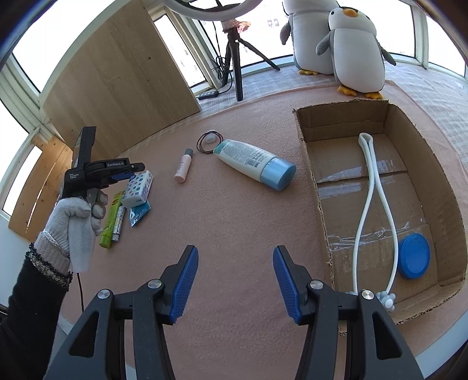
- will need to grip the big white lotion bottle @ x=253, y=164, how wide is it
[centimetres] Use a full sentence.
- A grasp on the big white lotion bottle @ x=253, y=164 requires a jaw opening of about 4.3 cm.
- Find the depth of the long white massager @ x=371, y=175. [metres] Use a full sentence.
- The long white massager @ x=371, y=175 has a depth from the camera of 0.159 m.
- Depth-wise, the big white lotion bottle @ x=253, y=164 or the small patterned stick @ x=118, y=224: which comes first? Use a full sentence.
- The big white lotion bottle @ x=253, y=164 and the small patterned stick @ x=118, y=224 differ in depth, and the closer of them is the big white lotion bottle.
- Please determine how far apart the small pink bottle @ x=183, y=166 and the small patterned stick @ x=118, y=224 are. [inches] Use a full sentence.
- From the small pink bottle @ x=183, y=166 to the small patterned stick @ x=118, y=224 it is 7.2 in.
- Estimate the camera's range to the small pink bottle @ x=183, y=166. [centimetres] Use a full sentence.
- From where the picture was taken, the small pink bottle @ x=183, y=166 is about 30.6 cm away.
